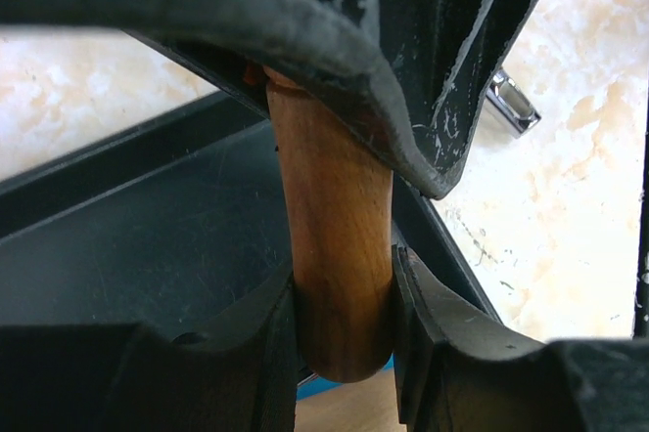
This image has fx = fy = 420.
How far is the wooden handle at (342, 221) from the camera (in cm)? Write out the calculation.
Actual size ≈ 2.5 cm
Opposite edges: (289, 228), (390, 215)
Size in the image = sqrt((390 - 289)^2 + (228 - 215)^2) = 102 px
Distance = focal length * actual size / size in the image = 420 * 2.5 / 102 = 10.3 cm
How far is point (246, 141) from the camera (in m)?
0.23
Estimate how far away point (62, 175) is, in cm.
19.6
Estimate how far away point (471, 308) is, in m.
0.09
